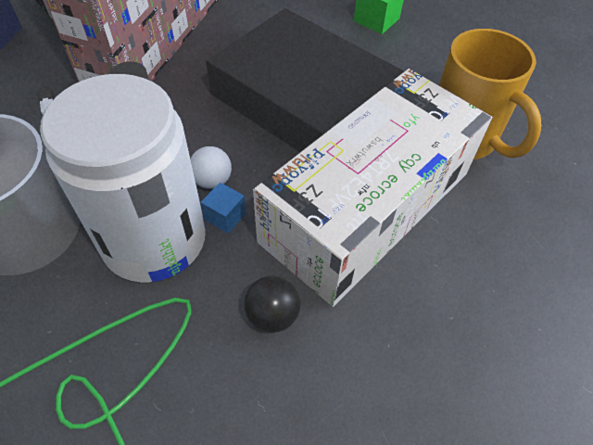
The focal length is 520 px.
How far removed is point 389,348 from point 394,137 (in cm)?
16.0

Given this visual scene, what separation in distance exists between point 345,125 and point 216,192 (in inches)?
4.66

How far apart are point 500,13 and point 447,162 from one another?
32.9 centimetres

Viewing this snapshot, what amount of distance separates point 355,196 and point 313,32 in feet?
0.762

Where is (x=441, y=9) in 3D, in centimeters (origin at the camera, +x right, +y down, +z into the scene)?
(17.4, -25.6, 62.3)

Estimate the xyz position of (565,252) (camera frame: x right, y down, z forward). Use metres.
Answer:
(0.225, 0.025, 0.432)

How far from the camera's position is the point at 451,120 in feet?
1.357

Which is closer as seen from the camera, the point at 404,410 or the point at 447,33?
the point at 404,410

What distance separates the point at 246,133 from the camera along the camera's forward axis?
50.1 centimetres

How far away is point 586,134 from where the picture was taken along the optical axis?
510 mm

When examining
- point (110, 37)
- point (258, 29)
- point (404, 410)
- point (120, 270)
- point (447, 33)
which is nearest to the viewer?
point (404, 410)

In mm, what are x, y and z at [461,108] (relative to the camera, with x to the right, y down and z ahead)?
(135, -93, 422)

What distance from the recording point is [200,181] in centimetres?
44.0

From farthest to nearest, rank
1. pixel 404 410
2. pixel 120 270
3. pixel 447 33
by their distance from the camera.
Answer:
pixel 447 33 > pixel 120 270 > pixel 404 410

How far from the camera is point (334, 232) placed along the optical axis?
1.152ft

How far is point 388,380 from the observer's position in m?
0.369

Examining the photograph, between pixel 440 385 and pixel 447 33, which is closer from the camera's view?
pixel 440 385

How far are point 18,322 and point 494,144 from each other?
42.1 cm

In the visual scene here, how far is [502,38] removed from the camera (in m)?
0.451

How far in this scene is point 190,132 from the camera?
50.1 cm

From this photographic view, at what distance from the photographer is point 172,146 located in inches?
12.73

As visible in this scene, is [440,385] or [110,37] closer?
[440,385]

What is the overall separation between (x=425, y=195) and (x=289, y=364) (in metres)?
0.167
